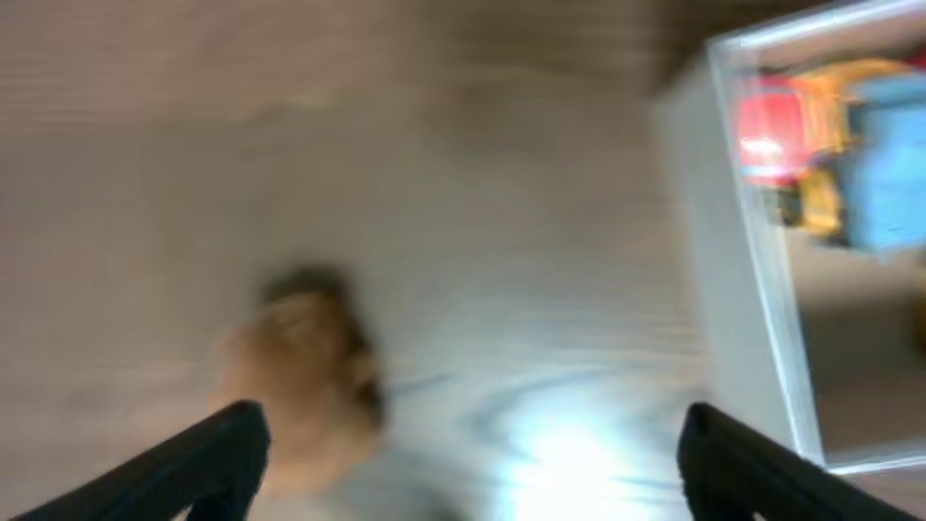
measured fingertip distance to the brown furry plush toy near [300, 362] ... 18 centimeters
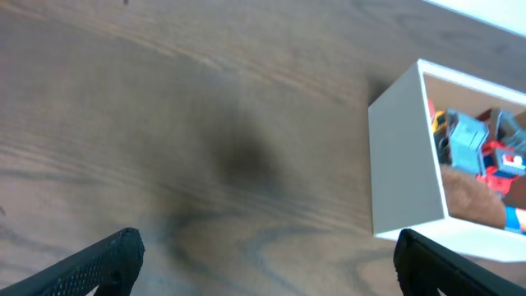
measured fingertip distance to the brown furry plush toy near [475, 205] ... 28 centimeters
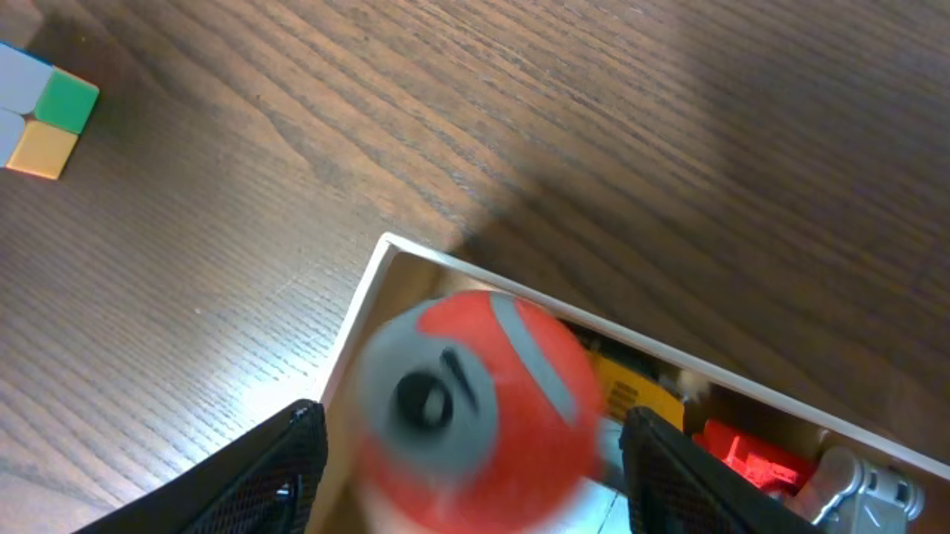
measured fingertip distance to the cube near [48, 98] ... 24 centimeters
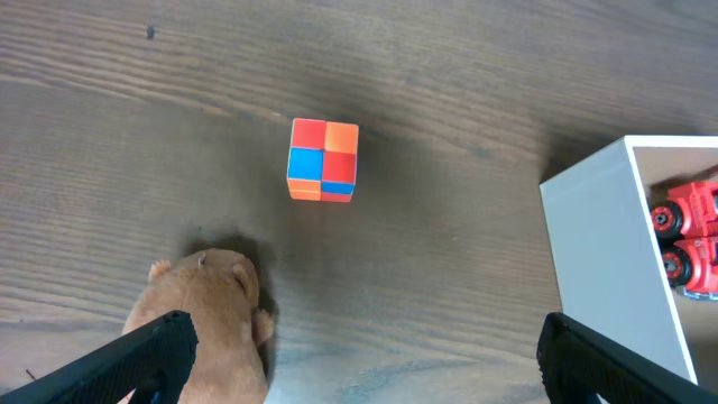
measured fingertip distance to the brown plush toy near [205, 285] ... 15 centimeters
